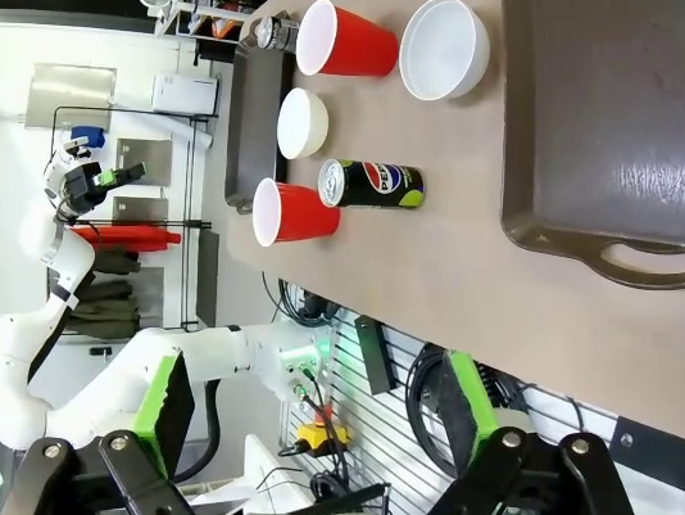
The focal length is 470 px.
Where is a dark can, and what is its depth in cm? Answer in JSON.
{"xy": [346, 183], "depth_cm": 47.6}
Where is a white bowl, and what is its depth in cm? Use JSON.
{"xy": [447, 45], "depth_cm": 48.9}
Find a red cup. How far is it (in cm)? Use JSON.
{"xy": [338, 44], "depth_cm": 51.3}
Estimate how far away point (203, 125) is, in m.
3.813
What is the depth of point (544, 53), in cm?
37.3
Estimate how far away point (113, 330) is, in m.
3.634
